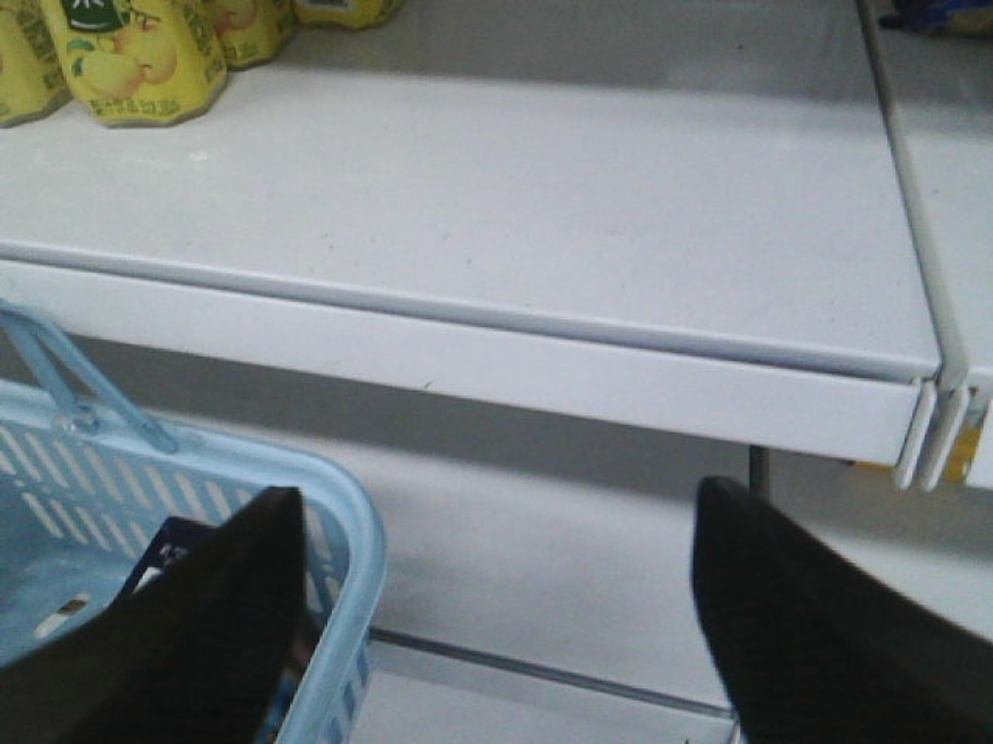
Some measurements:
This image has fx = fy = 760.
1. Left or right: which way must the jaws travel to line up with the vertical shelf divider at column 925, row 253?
Right
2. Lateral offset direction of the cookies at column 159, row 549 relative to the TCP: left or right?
Left
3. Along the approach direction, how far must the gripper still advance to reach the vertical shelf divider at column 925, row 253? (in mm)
159 mm
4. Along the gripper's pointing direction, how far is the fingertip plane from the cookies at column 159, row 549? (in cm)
19.0 cm
